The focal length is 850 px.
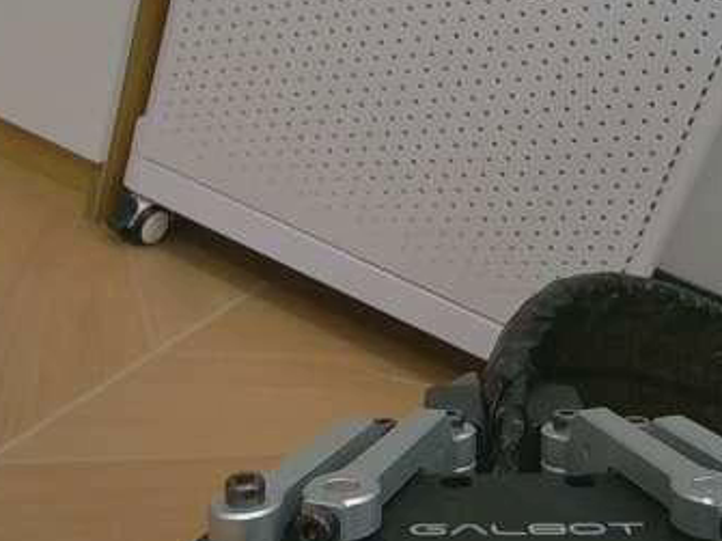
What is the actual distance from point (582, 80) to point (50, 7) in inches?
22.24

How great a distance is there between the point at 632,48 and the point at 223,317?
0.485 meters

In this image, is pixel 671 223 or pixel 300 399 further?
pixel 300 399

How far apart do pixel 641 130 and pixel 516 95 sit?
117 mm

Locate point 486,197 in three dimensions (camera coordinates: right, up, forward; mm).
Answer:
(119, 69, 799)

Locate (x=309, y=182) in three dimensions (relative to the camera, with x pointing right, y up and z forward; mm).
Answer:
(-51, 90, 870)

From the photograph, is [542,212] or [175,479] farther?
[542,212]

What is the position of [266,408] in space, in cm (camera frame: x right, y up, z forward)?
(-8.3, -12.2, 78.5)

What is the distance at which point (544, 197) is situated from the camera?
2.548 feet

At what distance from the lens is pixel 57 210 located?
99.4cm

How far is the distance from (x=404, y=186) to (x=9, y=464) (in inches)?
16.05

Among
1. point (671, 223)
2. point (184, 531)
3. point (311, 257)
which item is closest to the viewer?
point (184, 531)

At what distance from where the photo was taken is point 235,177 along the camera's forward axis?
904 millimetres

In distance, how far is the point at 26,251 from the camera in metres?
0.903

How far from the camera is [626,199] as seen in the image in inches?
29.41

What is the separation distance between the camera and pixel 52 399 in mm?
720

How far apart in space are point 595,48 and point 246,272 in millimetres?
478

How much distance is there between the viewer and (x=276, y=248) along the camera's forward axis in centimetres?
90.8

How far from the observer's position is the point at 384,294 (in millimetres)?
874

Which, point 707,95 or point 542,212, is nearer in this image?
point 707,95

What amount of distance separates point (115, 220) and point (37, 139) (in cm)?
15.4

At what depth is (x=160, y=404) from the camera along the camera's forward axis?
75.2cm

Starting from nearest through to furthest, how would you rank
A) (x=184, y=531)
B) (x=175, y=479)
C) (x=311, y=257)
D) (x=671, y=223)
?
(x=184, y=531), (x=175, y=479), (x=671, y=223), (x=311, y=257)
